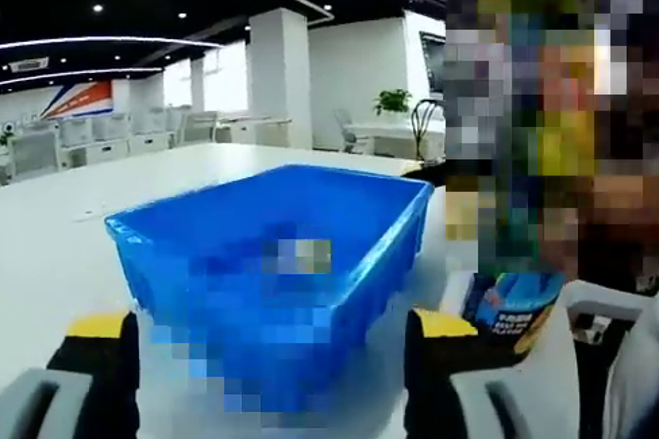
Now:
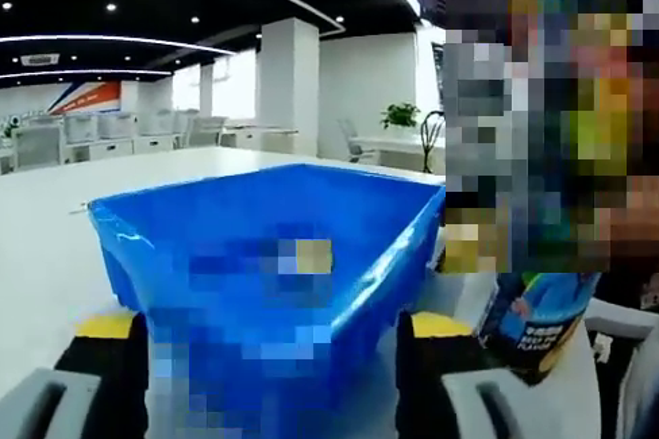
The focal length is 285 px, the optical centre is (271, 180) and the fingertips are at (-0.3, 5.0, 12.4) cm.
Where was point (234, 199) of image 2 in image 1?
[236, 203]
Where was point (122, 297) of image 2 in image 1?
[142, 301]
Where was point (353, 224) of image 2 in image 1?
[346, 221]
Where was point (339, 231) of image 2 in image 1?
[334, 228]
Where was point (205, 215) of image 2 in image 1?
[210, 220]
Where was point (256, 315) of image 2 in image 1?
[260, 309]
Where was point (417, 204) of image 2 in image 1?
[405, 201]
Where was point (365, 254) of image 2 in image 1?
[357, 249]
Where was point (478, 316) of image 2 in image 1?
[460, 305]
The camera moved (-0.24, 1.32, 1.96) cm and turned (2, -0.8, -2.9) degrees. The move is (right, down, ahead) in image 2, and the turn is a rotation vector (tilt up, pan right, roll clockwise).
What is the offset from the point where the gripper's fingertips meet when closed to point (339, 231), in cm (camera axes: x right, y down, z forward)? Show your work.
Same point in image 1: (334, 228)
Lens distortion: too large to triangulate
Estimated depth ≈ 28.4 cm
Right of the camera ≈ 7.0 cm
Down from the camera ≈ 5.2 cm
Offset = (right, down, depth) − fingertips = (7.0, 5.2, 28.4) − (-0.3, 5.0, 12.4) = (7.3, 0.2, 16.0) cm
If I closed now, would that point be between the fingertips? no
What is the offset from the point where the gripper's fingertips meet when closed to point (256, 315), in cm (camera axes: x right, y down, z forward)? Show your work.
Same point in image 1: (260, 309)
Lens distortion: too large to triangulate
Estimated depth ≈ 6.6 cm
Right of the camera ≈ -0.4 cm
Down from the camera ≈ 3.4 cm
Offset = (right, down, depth) − fingertips = (-0.4, 3.4, 6.6) − (-0.3, 5.0, 12.4) = (-0.1, -1.6, -5.8) cm
If I closed now, would that point be between the fingertips? no
